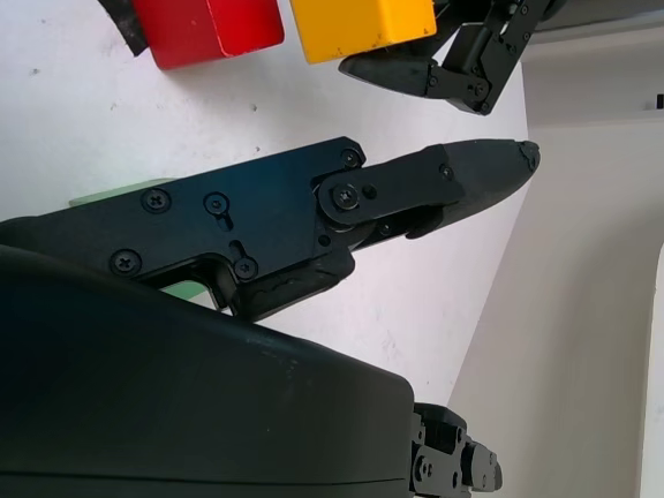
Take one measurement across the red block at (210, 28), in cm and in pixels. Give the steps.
Real size ≈ 6.7 cm
Edge pixels: (143, 28), (283, 28)
Size in the image = 283 − 143 = 140 px
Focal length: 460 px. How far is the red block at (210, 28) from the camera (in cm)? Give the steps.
Distance from the camera = focal length × real size ÷ size in the image = 460 × 6.7 ÷ 140 = 22.0 cm
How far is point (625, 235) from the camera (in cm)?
124.4
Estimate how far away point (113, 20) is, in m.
0.210
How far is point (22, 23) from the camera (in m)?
0.181
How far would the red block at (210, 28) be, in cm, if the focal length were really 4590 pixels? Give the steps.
Distance from the camera = focal length × real size ÷ size in the image = 4590 × 6.7 ÷ 140 = 219.7 cm
